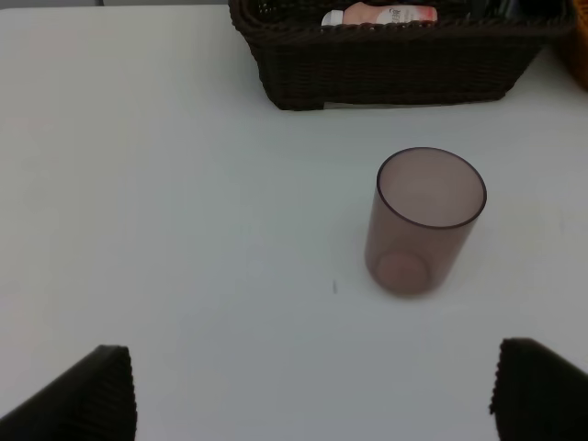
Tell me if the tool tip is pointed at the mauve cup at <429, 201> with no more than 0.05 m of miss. no
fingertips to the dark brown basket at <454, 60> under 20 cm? no
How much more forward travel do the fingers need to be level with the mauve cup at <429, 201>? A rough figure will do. The remaining forward travel before the fingers are even with the mauve cup at <429, 201> is 10 in.
